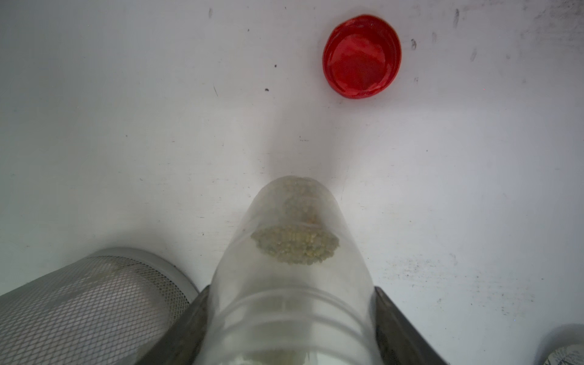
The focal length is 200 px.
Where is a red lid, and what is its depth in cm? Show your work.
Pixel: (362, 56)
Opposite edges: (324, 71), (399, 42)
Apparent size = sqrt((399 - 324)^2 + (71 - 42)^2) = 80 px
True size: about 6.7 cm
Distance = focal length * true size / apparent size = 200 * 6.7 / 80 = 16.8 cm
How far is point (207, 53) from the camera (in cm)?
19.4
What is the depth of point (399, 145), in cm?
20.0
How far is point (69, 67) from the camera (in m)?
0.202
